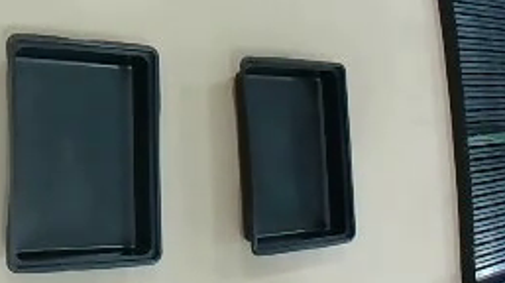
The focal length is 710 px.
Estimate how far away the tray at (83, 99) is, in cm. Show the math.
Actual span ≈ 18.8 cm
Edges: (83, 42), (83, 268)
Apparent span = 268 - 42 = 226 px
Distance = focal length * actual span / apparent span = 710 * 18.8 / 226 = 59.1 cm
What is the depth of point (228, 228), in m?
0.682
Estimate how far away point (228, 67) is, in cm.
68.5
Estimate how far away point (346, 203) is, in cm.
72.5
